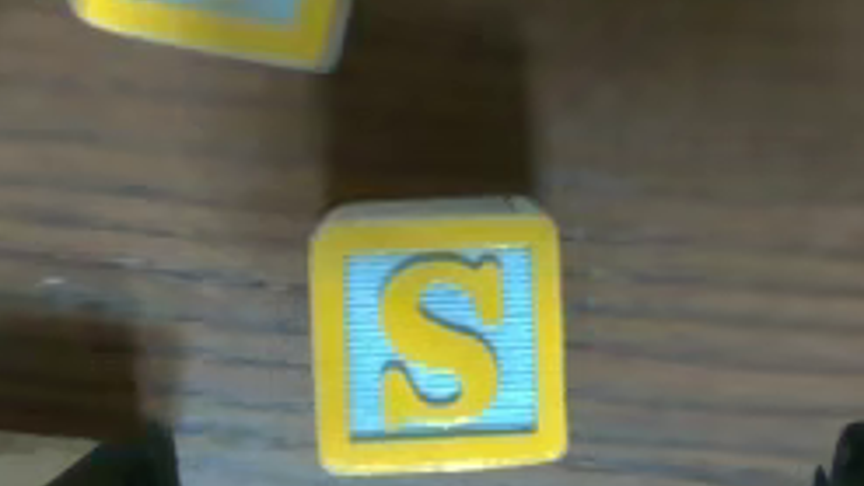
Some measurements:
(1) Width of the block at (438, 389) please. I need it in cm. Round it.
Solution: 3
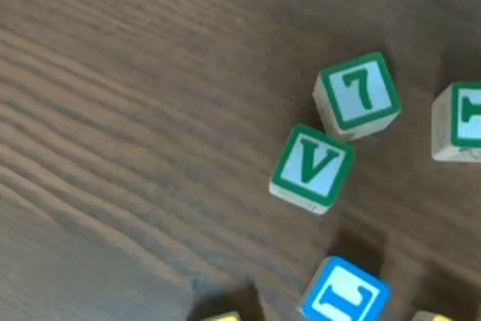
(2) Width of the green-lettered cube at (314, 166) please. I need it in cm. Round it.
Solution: 3
